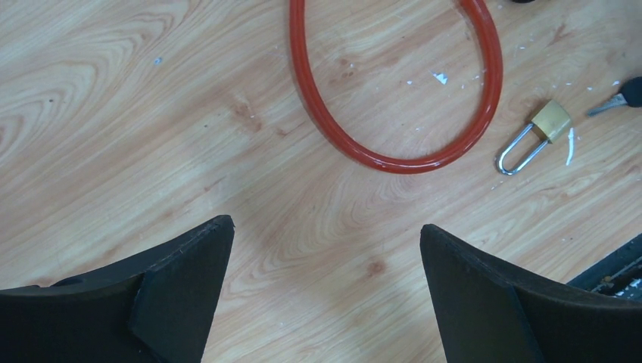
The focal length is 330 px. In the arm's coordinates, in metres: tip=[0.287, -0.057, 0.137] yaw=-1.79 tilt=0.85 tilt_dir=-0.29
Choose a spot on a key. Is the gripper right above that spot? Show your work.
Key: pixel (627, 90)
Where the gripper would land: (315, 202)
Error right in the image ≈ 0.281 m
Error up in the image ≈ 0.105 m
Image right, in the arm's axes = (cos(yaw), sin(yaw)) = (cos(-1.79), sin(-1.79)) = (-0.217, -0.976)
Image up, in the arm's axes = (-sin(yaw), cos(yaw)) = (0.976, -0.217)
Move = error right · image right + error up · image up = 0.281 · (-0.217, -0.976) + 0.105 · (0.976, -0.217) = (0.042, -0.297) m
New position = tip + move = (0.287, -0.057) + (0.042, -0.297) = (0.329, -0.354) m
Distance to move = √(0.042² + (-0.297)²) = 0.300 m
Lined up (within 0.02 m)? 0.300 ≥ 0.02, so no
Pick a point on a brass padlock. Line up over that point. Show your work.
Brass padlock: pixel (549, 124)
Where the gripper would land: (315, 202)
Error right in the image ≈ 0.200 m
Error up in the image ≈ 0.070 m
Image right, in the arm's axes = (cos(yaw), sin(yaw)) = (cos(-1.79), sin(-1.79)) = (-0.217, -0.976)
Image up, in the arm's axes = (-sin(yaw), cos(yaw)) = (0.976, -0.217)
Move = error right · image right + error up · image up = 0.200 · (-0.217, -0.976) + 0.070 · (0.976, -0.217) = (0.025, -0.210) m
New position = tip + move = (0.287, -0.057) + (0.025, -0.210) = (0.312, -0.267) m
Distance to move = √(0.025² + (-0.210)²) = 0.211 m
Lined up before moving (within 0.02 m)? 0.211 ≥ 0.02, so no
